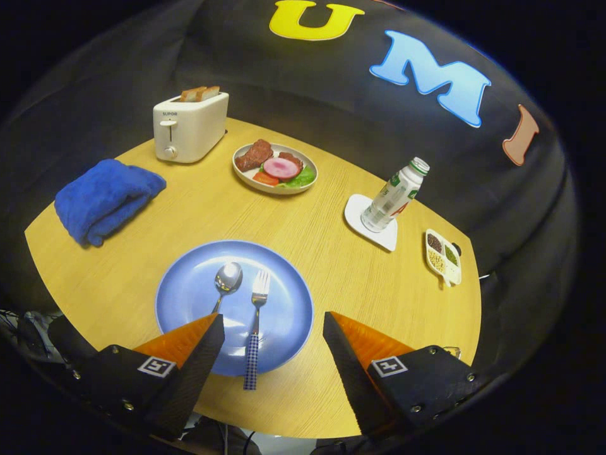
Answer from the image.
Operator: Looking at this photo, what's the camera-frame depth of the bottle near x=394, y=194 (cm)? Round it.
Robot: 37 cm
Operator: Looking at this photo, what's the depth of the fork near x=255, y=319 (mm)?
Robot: 236 mm
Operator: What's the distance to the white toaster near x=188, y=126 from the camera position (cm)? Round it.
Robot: 33 cm
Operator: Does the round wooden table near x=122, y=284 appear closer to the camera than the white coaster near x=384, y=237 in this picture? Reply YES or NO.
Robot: YES
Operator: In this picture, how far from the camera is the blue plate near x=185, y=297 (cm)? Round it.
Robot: 22 cm
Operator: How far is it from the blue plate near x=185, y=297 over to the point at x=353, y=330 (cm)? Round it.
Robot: 22 cm
